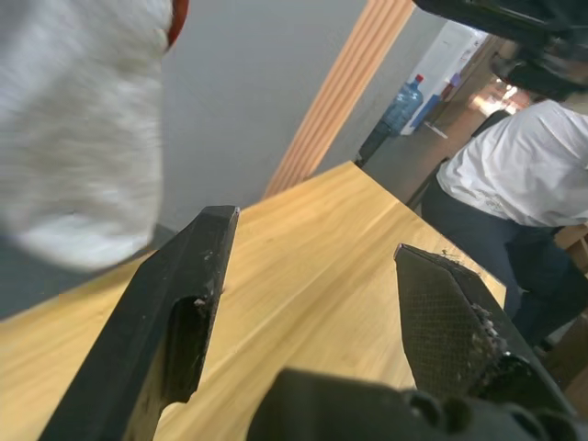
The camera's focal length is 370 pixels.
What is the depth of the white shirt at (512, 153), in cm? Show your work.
Physical size ~ 26.4 cm
Endpoints: (512, 116), (512, 220)
Size in pixels = 220 - 116 = 104 px
Distance = focal length * physical size / size in pixels = 370 * 26.4 / 104 = 93.9 cm
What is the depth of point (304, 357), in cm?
27.0
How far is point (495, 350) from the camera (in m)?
0.060
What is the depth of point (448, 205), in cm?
95.6
